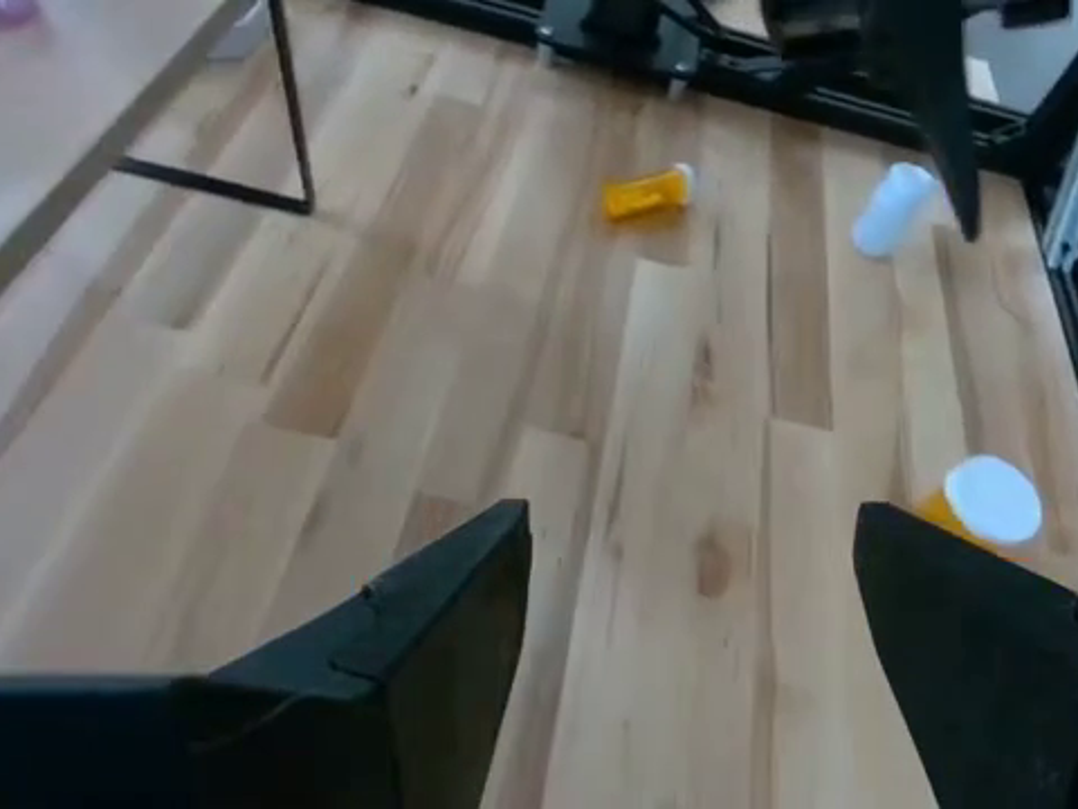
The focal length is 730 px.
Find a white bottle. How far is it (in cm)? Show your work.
Location: (903, 189)
Endpoints: (864, 255), (918, 167)
Apparent size = sqrt((918 - 864)^2 + (255 - 167)^2) = 103 px
Physical size ≈ 6.9 cm
Distance from the camera = focal length * physical size / apparent size = 730 * 6.9 / 103 = 48.9 cm
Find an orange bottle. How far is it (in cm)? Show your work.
Location: (661, 192)
Endpoints: (602, 201), (692, 183)
Apparent size = sqrt((692 - 602)^2 + (201 - 183)^2) = 92 px
Physical size ≈ 6.4 cm
Distance from the camera = focal length * physical size / apparent size = 730 * 6.4 / 92 = 50.8 cm
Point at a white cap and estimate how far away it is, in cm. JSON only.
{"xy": [989, 493], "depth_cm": 35.1}
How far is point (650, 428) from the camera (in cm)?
40.8
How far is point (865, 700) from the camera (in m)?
0.35
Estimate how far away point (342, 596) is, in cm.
32.4
